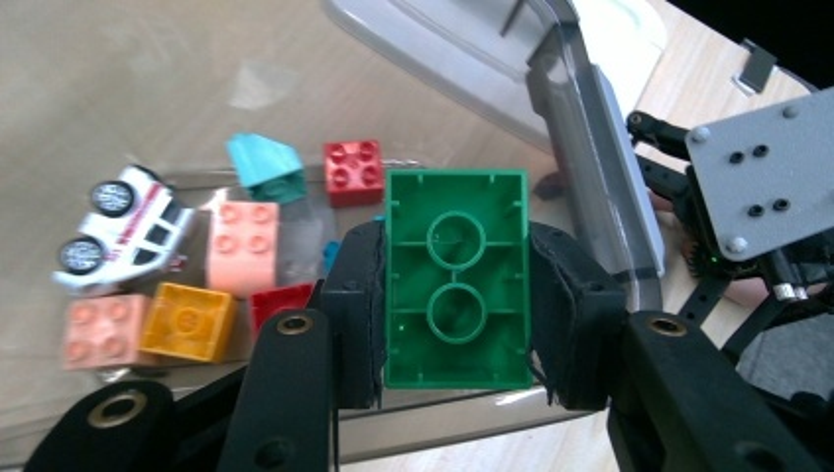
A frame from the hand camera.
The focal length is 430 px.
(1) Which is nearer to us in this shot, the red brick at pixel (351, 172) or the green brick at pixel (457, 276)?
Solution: Going with the green brick.
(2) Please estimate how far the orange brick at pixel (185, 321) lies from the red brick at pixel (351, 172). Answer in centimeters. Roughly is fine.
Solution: Best guess: 11cm.
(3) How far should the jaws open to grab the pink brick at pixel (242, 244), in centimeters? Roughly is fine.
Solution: Roughly 3cm.
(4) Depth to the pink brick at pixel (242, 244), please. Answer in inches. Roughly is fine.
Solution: Roughly 8in.
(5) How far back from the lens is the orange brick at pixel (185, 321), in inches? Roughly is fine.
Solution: 8in or so.
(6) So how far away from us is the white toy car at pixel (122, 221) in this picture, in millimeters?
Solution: 190mm from the camera.
